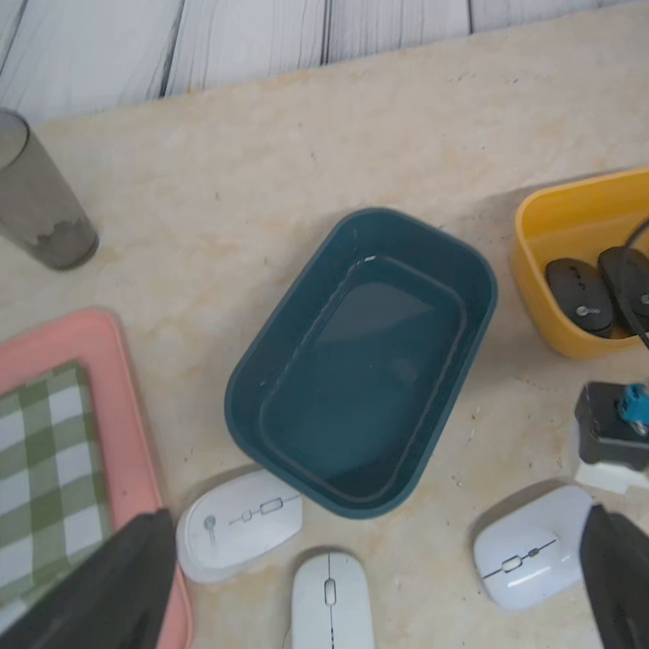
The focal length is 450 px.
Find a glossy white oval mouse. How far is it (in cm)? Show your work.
Pixel: (328, 592)
Opposite edges: (292, 600), (369, 600)
Span in the image = 369 - 292 = 77 px
Actual span: about 5.4 cm
Depth = focal length * actual span / span in the image = 450 * 5.4 / 77 = 31.6 cm
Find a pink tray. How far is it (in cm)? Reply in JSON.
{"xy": [84, 337], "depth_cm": 42.4}
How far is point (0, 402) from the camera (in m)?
0.380
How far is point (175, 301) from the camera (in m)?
0.445
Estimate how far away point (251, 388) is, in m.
0.376
